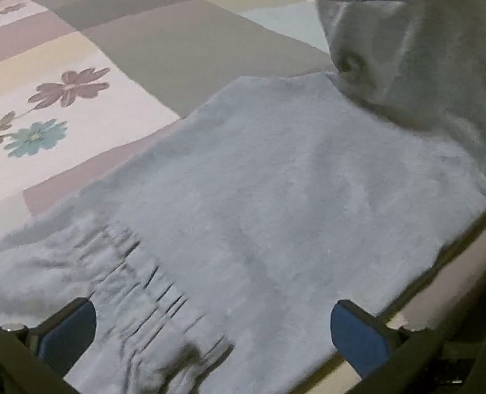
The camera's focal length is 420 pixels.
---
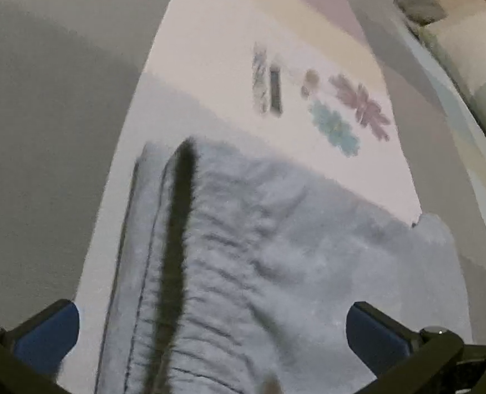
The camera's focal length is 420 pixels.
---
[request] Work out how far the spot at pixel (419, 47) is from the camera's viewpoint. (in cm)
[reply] 104.7 cm.
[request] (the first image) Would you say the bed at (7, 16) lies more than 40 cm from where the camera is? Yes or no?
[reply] Yes.
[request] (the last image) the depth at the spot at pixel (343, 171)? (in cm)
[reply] 38.1 cm.
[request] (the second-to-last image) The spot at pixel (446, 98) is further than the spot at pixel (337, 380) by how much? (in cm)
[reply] 12.5 cm.
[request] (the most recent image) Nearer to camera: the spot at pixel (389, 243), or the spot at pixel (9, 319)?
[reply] The spot at pixel (9, 319).
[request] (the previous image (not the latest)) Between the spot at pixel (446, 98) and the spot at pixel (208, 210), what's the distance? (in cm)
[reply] 23.2 cm.
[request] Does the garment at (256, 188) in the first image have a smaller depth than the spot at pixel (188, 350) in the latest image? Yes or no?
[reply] No.
